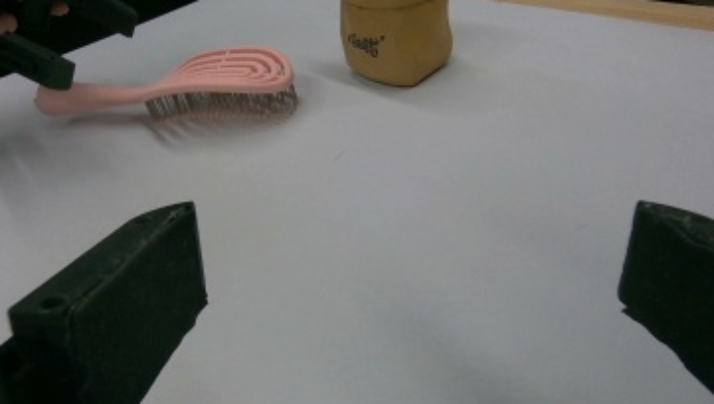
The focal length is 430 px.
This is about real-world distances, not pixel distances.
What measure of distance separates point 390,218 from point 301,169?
0.07 metres

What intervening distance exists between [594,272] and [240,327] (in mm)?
150

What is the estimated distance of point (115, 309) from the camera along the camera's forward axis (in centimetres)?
6.6

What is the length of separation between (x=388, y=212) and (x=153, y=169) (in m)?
0.17

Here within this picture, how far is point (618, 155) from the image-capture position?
22.0 cm

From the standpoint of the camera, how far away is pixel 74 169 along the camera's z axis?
0.31 meters

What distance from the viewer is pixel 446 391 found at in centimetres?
15.1

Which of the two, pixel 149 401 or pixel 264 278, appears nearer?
pixel 149 401

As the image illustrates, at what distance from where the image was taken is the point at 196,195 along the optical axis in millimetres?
264

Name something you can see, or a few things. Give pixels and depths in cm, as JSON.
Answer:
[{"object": "brush", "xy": [184, 84], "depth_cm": 31.0}, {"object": "pouch", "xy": [396, 14], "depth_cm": 27.5}]

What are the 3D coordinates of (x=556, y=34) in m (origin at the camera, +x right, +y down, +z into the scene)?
(0.159, -0.133, 0.331)

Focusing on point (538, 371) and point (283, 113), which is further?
point (283, 113)

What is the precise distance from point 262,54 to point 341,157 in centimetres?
11.9

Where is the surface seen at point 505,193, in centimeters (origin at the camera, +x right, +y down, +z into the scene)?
(7.5, -0.5, 21.6)

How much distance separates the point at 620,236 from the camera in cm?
18.3

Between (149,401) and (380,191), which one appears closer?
(149,401)

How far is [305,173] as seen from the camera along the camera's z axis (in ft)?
0.85

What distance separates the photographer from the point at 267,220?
0.23m
